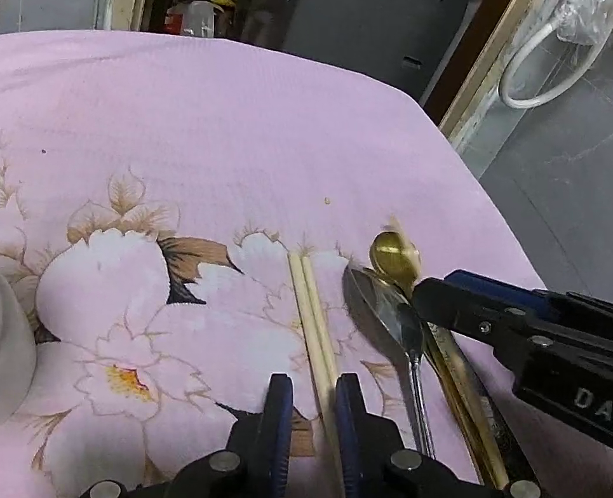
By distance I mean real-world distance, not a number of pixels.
Estimate the distance that separates the spot at pixel <156, 310> and the spot at pixel <540, 57>. No need to be exact.
About 34 in.
How far is the spot at pixel <24, 447> from the spot at pixel <502, 351>? No need to be exact.
About 6 in.
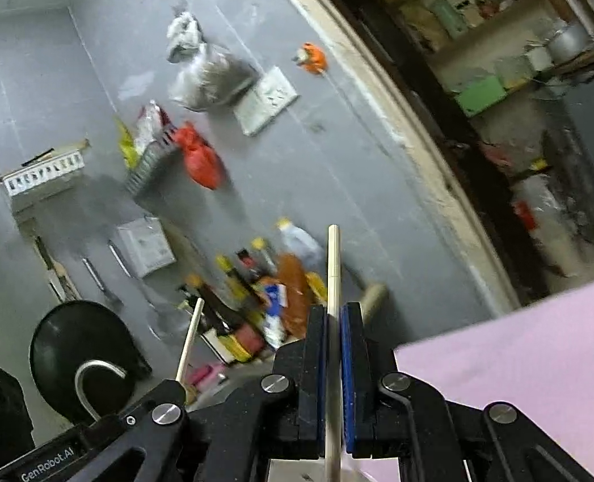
Estimate the distance that separates the spot at pixel <481, 246> and the spot at pixel <61, 295>. No need to be exact.
About 40 in.
How far is the spot at pixel <349, 169> from the spot at pixel <237, 269>? No need to be exact.
About 19 in.
